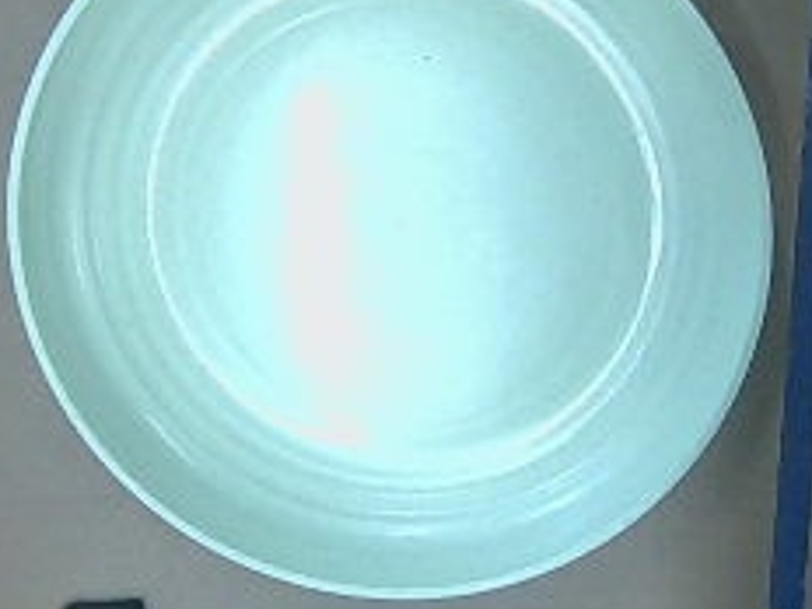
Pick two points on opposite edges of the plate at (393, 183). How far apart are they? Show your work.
Real size: about 19.6 cm
Edge pixels: (8, 224), (768, 224)
Size in pixels = 768 - 8 = 760 px
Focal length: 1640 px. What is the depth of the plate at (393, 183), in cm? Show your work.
Distance from the camera = focal length * real size / size in pixels = 1640 * 19.6 / 760 = 42.3 cm
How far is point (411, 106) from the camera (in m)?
0.430
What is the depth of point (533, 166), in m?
0.431
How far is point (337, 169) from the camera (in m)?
0.435
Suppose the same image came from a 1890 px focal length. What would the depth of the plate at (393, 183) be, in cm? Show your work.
Distance from the camera = focal length * real size / size in pixels = 1890 * 19.6 / 760 = 48.7 cm
